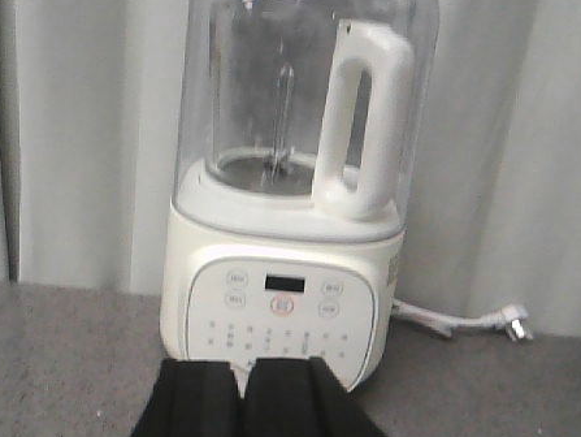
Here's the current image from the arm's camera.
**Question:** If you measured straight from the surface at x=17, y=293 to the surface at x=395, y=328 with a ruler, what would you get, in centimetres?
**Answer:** 41.3cm

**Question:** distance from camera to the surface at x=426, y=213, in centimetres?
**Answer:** 69.6cm

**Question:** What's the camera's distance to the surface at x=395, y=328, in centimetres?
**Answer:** 71.2cm

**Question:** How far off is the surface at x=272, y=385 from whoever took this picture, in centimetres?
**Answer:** 10.4cm

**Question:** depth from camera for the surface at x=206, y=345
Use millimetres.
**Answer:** 520mm

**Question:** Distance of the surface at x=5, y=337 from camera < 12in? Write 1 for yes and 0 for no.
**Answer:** 0

